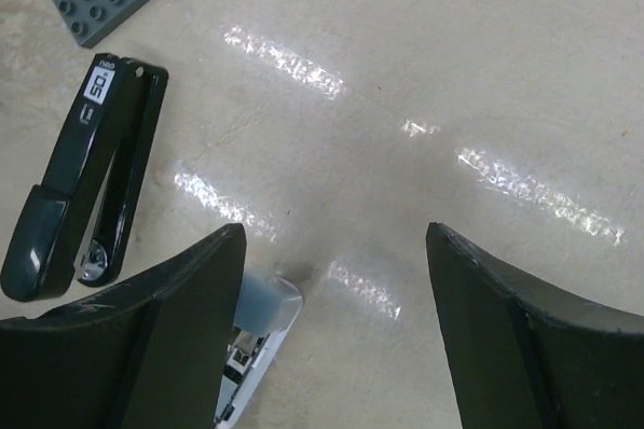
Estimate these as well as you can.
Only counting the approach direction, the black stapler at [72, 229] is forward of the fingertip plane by 4.7 cm.
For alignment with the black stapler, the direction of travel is left.
